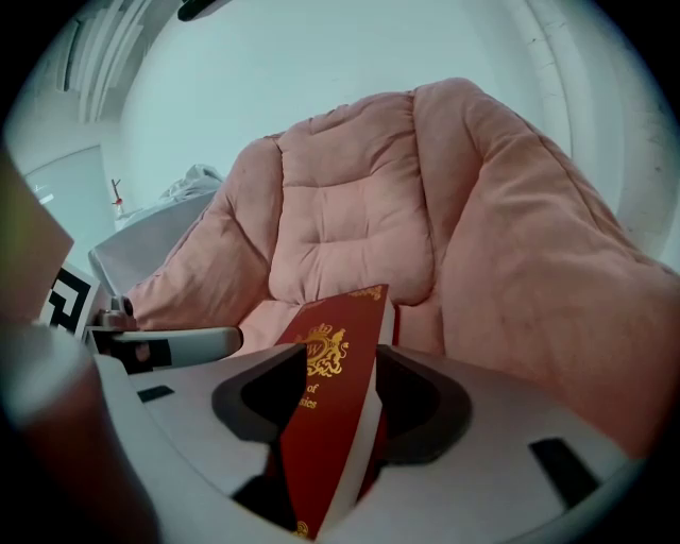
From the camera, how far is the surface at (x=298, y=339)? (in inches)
7.9 inches
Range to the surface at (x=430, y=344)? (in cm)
17.1 centimeters
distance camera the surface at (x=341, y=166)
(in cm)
33.1 centimeters
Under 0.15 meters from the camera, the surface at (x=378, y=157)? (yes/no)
No
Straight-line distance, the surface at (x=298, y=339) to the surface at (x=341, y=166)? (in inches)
14.2 inches
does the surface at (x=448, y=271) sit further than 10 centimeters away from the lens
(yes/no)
Yes
